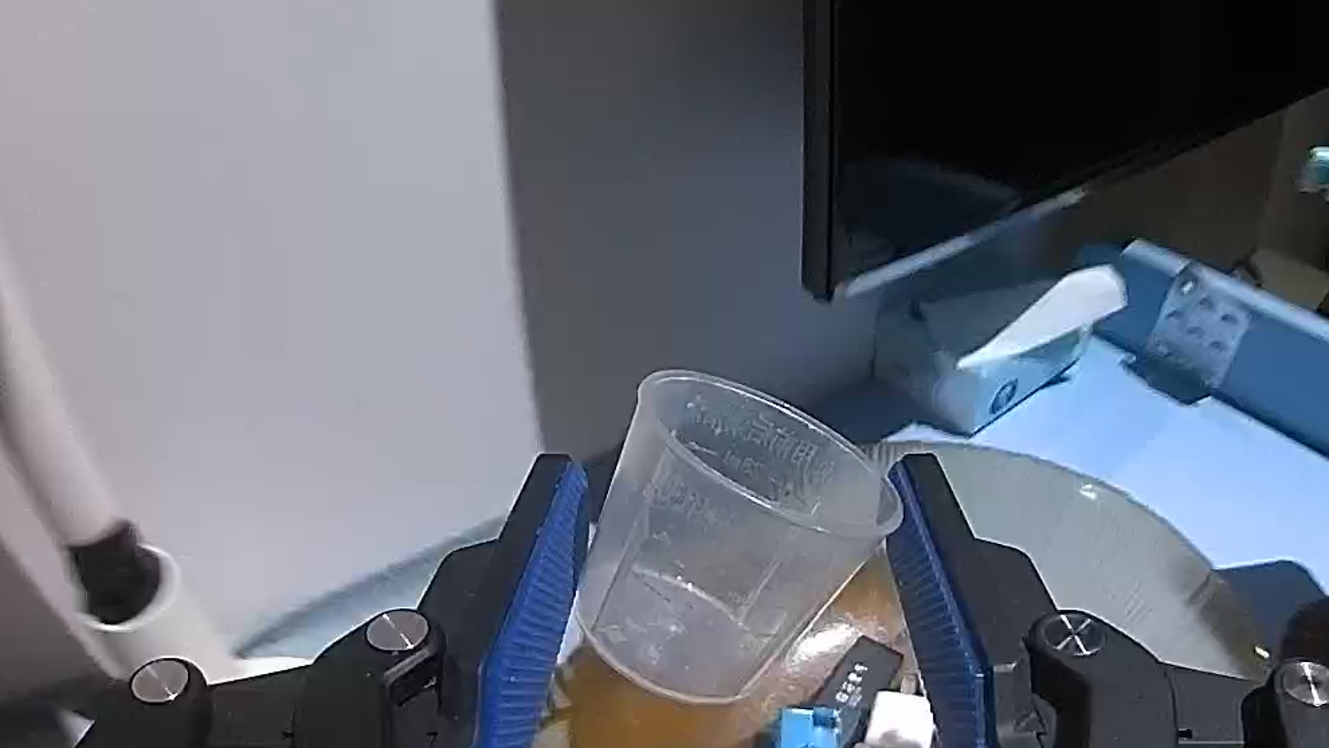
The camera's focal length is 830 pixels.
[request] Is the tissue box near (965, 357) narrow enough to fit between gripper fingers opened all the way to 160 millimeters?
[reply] Yes.
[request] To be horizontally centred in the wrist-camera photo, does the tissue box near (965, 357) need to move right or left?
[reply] Left.
